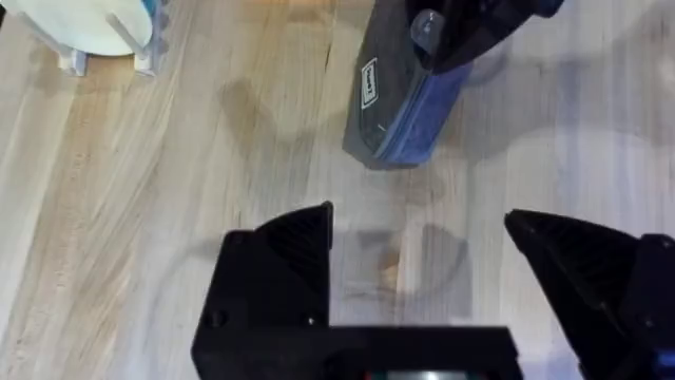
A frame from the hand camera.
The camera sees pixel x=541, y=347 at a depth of 33.1 cm.
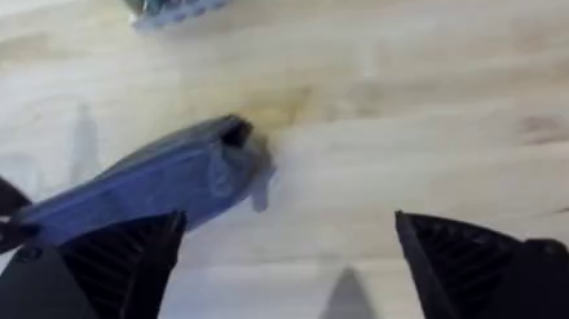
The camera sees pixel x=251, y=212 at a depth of 44.8 cm.
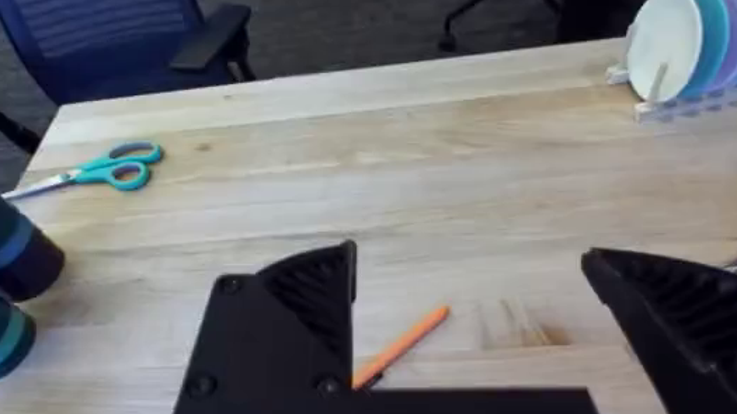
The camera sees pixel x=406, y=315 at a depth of 45.3 cm.
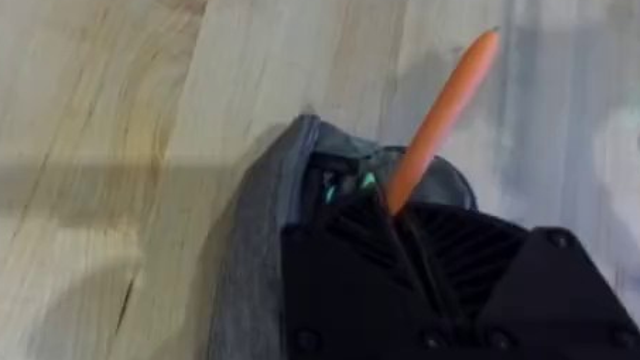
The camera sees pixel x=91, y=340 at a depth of 27.0 cm.
